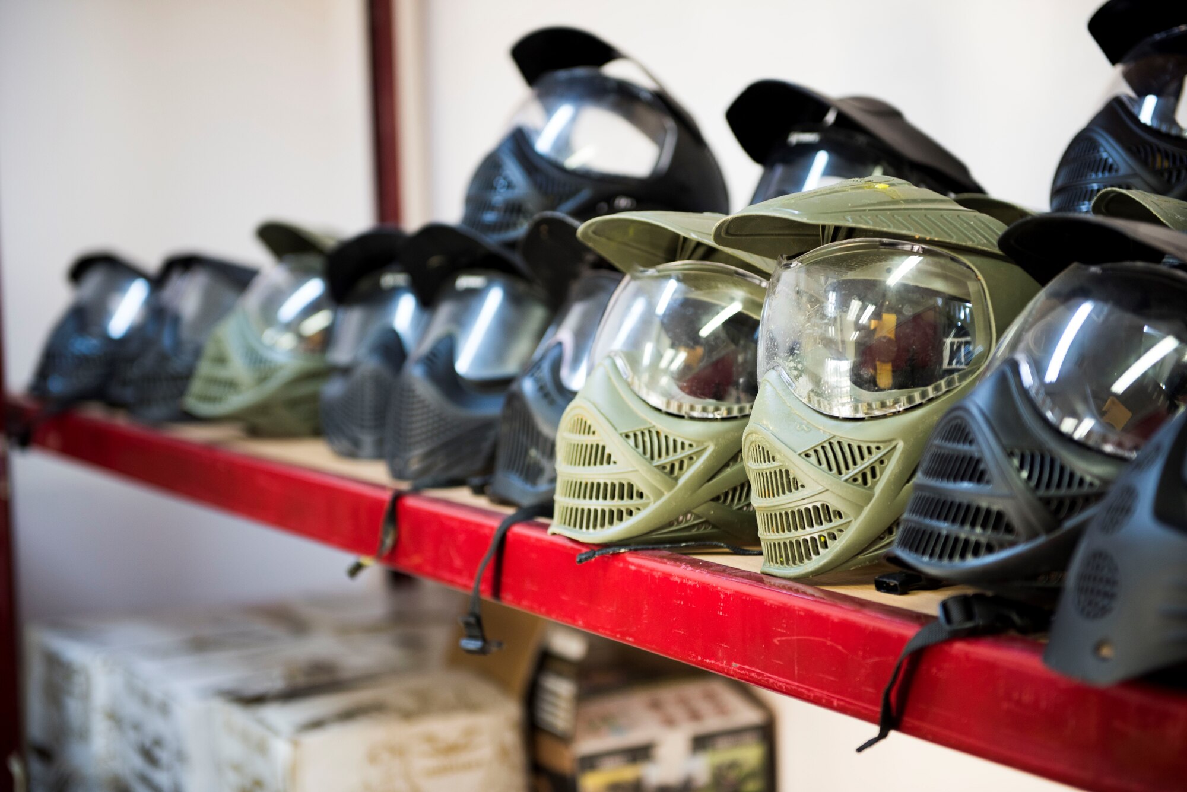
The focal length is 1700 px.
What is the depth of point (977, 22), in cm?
178.1
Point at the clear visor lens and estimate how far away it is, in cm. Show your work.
Location: (875, 327)
Opposite edges: (763, 334), (986, 318)
Size in the image = sqrt((986 - 763)^2 + (334 - 318)^2) = 224 px
Actual size: about 14.9 cm
Depth = focal length * actual size / size in the image = 1700 * 14.9 / 224 = 113.1 cm
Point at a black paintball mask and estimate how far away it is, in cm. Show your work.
Location: (549, 362)
Opposite edges: (519, 504), (578, 224)
Size in the image = sqrt((578 - 519)^2 + (504 - 224)^2) = 286 px
Actual size: about 24.4 cm
Depth = focal length * actual size / size in the image = 1700 * 24.4 / 286 = 145.0 cm
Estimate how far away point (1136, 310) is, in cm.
99.4
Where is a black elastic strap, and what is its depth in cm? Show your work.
Location: (949, 627)
Opposite edges: (857, 748), (1013, 601)
Size in the image = sqrt((1013 - 857)^2 + (748 - 601)^2) = 214 px
Actual size: about 12.7 cm
Depth = focal length * actual size / size in the image = 1700 * 12.7 / 214 = 100.9 cm
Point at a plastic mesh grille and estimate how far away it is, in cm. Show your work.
Location: (953, 529)
Opposite edges: (898, 525), (1016, 535)
Size in the image = sqrt((1016 - 898)^2 + (535 - 525)^2) = 118 px
Actual size: about 7.0 cm
Depth = focal length * actual size / size in the image = 1700 * 7.0 / 118 = 100.8 cm
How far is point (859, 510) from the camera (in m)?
1.116
